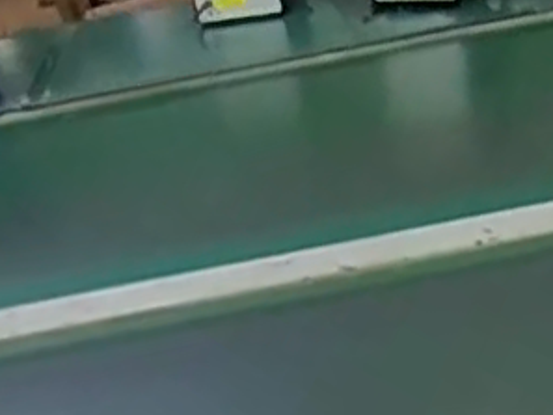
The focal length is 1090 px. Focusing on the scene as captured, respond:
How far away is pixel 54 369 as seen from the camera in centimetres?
84.6

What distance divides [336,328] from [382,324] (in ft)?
0.118

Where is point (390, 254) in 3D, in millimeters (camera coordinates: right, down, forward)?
(91, 37, 866)

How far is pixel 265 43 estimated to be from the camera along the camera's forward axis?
153.0 cm

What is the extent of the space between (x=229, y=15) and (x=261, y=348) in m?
0.799

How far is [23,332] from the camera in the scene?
2.891ft

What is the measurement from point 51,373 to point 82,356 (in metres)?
0.027

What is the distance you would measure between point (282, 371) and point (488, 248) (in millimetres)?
200

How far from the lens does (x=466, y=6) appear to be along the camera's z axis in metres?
1.388

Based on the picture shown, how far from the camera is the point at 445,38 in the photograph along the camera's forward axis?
1356 mm

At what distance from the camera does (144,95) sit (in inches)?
55.74

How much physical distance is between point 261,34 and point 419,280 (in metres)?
0.764

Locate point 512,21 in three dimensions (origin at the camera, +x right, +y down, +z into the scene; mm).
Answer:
(291, -229, 1340)

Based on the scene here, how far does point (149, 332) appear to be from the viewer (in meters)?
0.866

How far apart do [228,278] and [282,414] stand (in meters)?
0.181

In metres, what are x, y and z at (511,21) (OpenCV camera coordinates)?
(0.289, -0.229, 1.340)

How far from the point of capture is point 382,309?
811 millimetres

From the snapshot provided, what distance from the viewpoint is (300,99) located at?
4.650 feet
